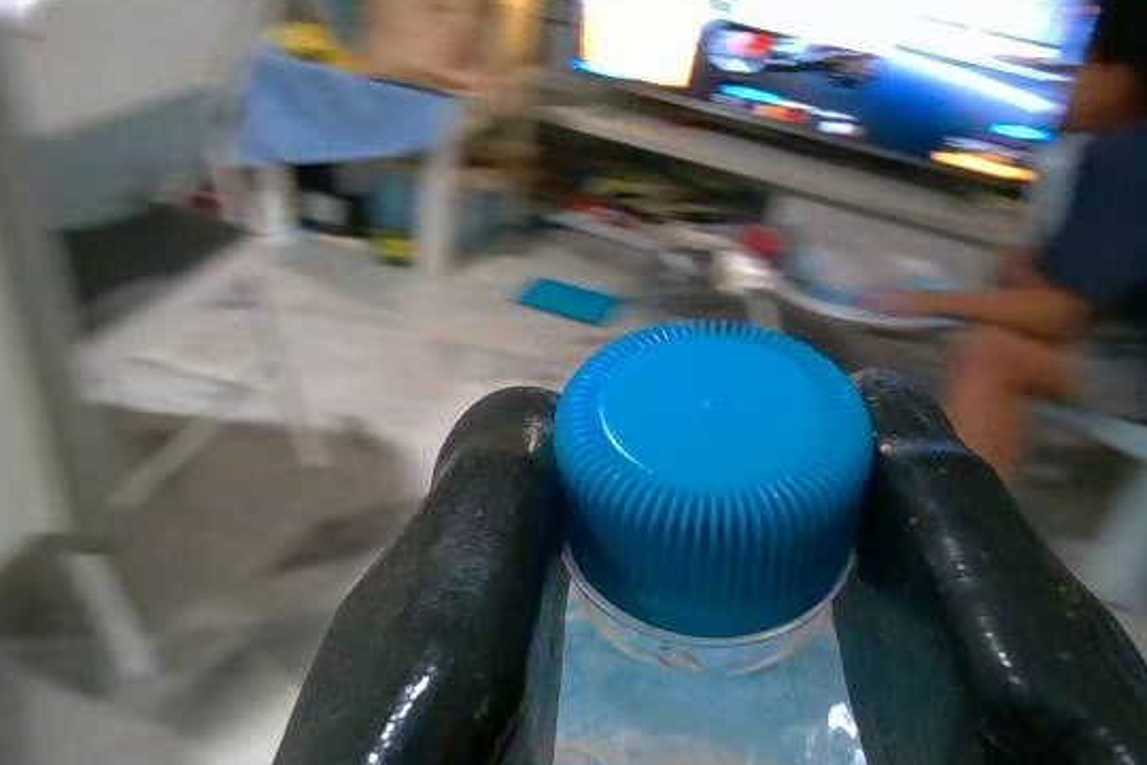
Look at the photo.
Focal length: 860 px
Would you say the blue ribbed cap at column 714, row 472 is wider than 10 millimetres? Answer yes or no. Yes.
How much distance separates the camera from the blue ribbed cap at column 714, row 472 (mm)? Roughly is fine. 73 millimetres.
